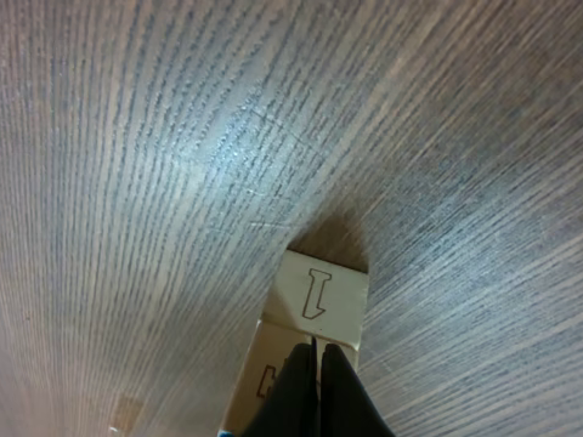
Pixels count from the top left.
Q1. Can you tell how much farther the camera is from the spot at pixel [41, 316] than from the spot at pixel [288, 147]? I need it in mm.
A1. With the spot at pixel [288, 147] set to zero depth, the spot at pixel [41, 316] sits at 111 mm.

Q2. How far does the spot at pixel [480, 39] lie from the point of view of this shot? I need it in mm.
A2. In camera coordinates, the spot at pixel [480, 39] has a depth of 79 mm.

Q3. Give me the depth of the spot at pixel [203, 387]. I need it in mm.
A3. Measured from the camera, the spot at pixel [203, 387] is 228 mm away.

Q4. How far is the spot at pixel [288, 147] from the spot at pixel [509, 410]? I need it in mm.
A4. Straight-line distance, the spot at pixel [288, 147] to the spot at pixel [509, 410]: 151 mm.

Q5. Estimate depth: the spot at pixel [286, 24]. I need it in mm.
A5. The spot at pixel [286, 24] is at a depth of 89 mm.

Q6. How far from the camera would you say the spot at pixel [509, 410] is? I need it in mm.
A6. The spot at pixel [509, 410] lies at roughly 164 mm from the camera.

